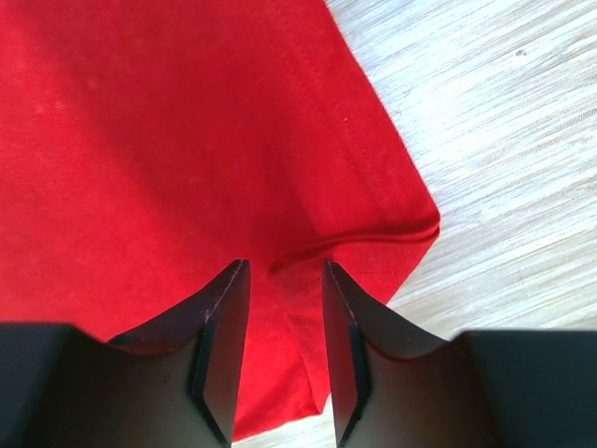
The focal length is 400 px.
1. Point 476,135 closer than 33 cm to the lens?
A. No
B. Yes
B
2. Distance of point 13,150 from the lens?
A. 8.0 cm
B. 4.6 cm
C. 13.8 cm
C
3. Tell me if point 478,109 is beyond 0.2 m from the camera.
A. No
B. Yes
A
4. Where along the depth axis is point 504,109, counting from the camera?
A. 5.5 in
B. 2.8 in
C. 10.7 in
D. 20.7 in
A
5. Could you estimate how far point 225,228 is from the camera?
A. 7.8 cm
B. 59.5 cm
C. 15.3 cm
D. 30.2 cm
C
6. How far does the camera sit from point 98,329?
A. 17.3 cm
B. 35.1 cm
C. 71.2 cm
A
